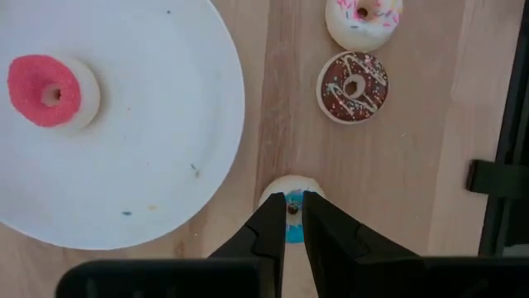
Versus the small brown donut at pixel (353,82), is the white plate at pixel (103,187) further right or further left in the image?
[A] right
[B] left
B
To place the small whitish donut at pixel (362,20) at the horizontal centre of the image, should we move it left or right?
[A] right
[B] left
B
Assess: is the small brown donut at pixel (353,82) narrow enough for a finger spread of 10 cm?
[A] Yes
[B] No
A
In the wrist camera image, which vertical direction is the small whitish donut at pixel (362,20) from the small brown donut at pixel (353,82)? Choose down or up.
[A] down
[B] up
B
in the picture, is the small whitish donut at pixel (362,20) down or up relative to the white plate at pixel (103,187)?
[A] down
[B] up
B
